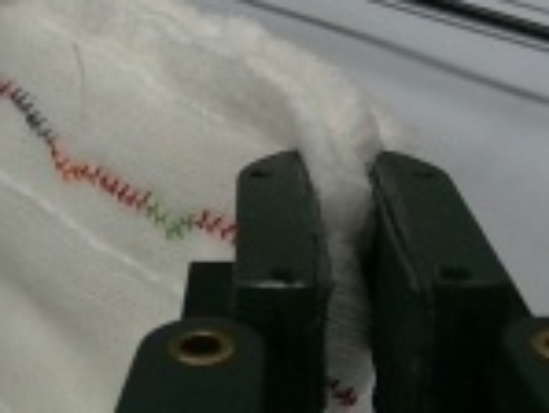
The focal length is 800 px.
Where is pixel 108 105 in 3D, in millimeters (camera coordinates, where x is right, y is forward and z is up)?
(-28, 134, 17)

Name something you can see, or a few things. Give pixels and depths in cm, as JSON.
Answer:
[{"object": "cloth", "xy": [97, 38], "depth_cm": 14.5}]

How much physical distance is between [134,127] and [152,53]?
1.4 centimetres

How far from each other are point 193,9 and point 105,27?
0.016 m

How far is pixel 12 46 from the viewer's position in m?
0.157

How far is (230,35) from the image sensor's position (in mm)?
134

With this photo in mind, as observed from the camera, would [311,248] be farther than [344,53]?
No

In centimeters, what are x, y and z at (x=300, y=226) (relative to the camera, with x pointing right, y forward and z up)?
(0.3, 8.5, -0.2)

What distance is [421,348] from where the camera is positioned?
77mm

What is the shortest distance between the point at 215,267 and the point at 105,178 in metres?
0.047

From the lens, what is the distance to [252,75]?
0.122 metres

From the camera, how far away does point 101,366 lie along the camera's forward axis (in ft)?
0.423

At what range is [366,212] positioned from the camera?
0.102 meters

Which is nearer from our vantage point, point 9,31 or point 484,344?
point 484,344

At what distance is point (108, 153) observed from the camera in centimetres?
13.2

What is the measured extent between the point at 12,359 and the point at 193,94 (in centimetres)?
6.4

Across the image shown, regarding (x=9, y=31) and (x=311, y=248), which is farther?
(x=9, y=31)

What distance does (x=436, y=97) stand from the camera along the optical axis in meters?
0.249
